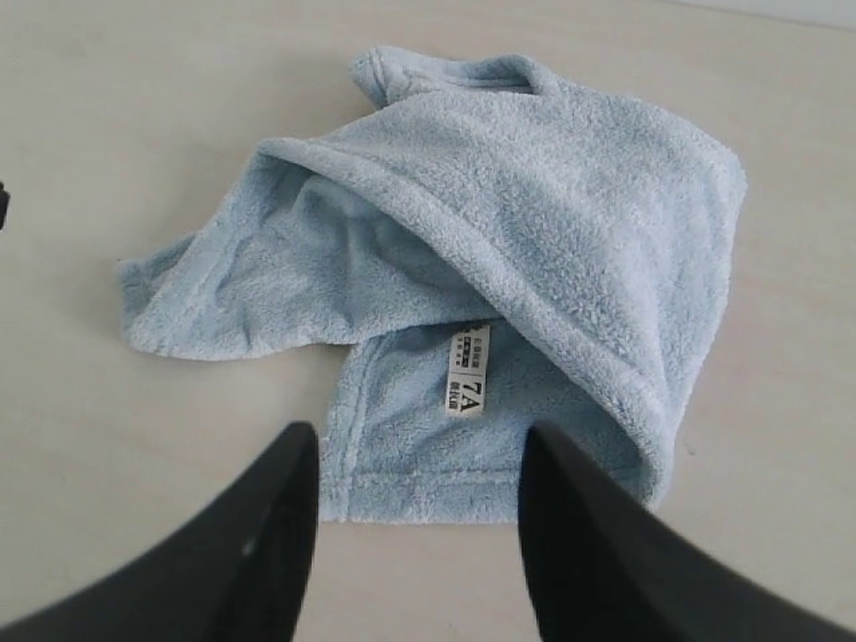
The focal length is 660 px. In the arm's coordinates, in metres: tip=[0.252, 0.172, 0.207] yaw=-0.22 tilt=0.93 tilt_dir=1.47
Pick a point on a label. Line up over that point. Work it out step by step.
Label: at (471, 344)
Spot straight below the gripper: (487, 616)
Offset right in the picture ~ -0.002 m
Offset up in the picture ~ 0.133 m
Picture right, in the arm's axes = (cos(yaw), sin(yaw)) = (cos(-0.22), sin(-0.22)) = (0.976, -0.218)
Picture up, in the arm's axes = (-sin(yaw), cos(yaw)) = (0.218, 0.976)
Move = offset right * picture right + offset up * picture up = -0.002 * (0.976, -0.218) + 0.133 * (0.218, 0.976) = (0.027, 0.130) m
Target = tip + move = (0.252, 0.172) + (0.027, 0.130) = (0.279, 0.302) m
Length of the move = sqrt(0.027**2 + 0.130**2) = 0.133 m
Already lined up (within 0.02 m)? 0.133 >= 0.02, so no
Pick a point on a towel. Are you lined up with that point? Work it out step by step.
Towel: at (512, 237)
Spot straight below the gripper: (487, 616)
Offset right in the picture ~ 0.024 m
Offset up in the picture ~ 0.169 m
Picture right, in the arm's axes = (cos(yaw), sin(yaw)) = (cos(-0.22), sin(-0.22)) = (0.976, -0.218)
Picture up, in the arm's axes = (-sin(yaw), cos(yaw)) = (0.218, 0.976)
Move = offset right * picture right + offset up * picture up = 0.024 * (0.976, -0.218) + 0.169 * (0.218, 0.976) = (0.060, 0.160) m
Target = tip + move = (0.252, 0.172) + (0.060, 0.160) = (0.312, 0.332) m
Length of the move = sqrt(0.060**2 + 0.160**2) = 0.171 m
Lined up (within 0.02 m)? 0.171 >= 0.02, so no
